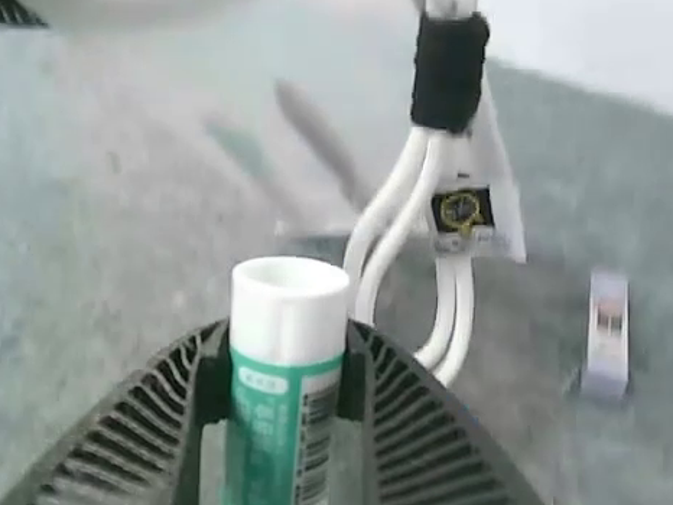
<question>With the gripper opened to 40mm, will the grey block near <605, 329> fit between the fingers? Answer yes or no.</question>
<answer>yes</answer>
<question>From this vantage point, how far off is the green-and-white glue stick near <279, 396> (mm)? A rough figure will do.</question>
<answer>112mm</answer>
<question>What depth would a depth sensor at the camera report for the grey block near <605, 329> (mm)? A rough figure will do.</question>
<answer>268mm</answer>
